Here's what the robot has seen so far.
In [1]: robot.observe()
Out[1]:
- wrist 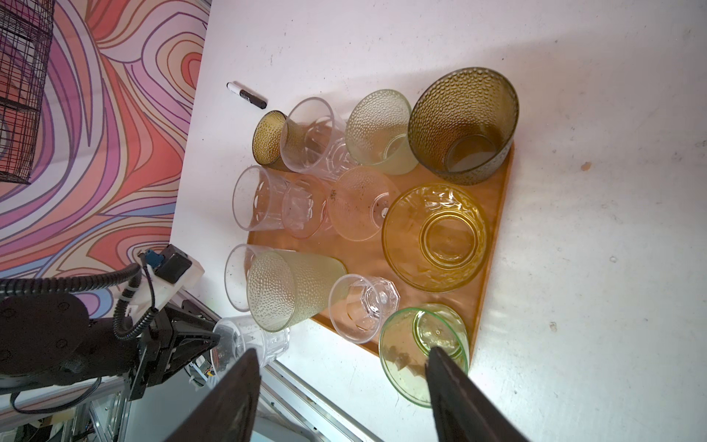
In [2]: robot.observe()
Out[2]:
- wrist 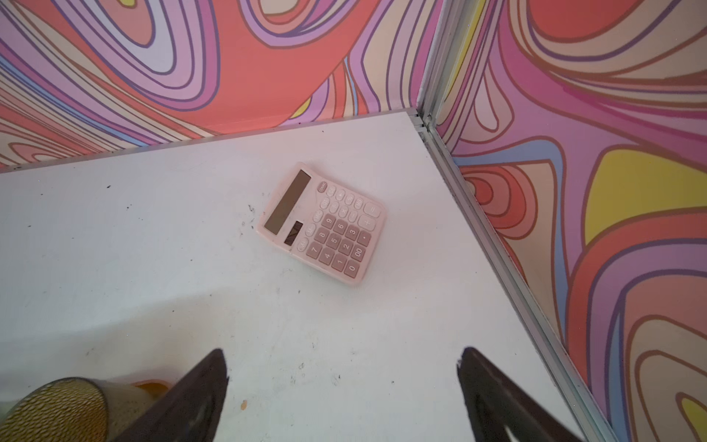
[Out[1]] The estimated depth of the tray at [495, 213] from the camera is 0.250 m.
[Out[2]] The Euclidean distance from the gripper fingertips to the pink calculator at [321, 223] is 0.234 m.
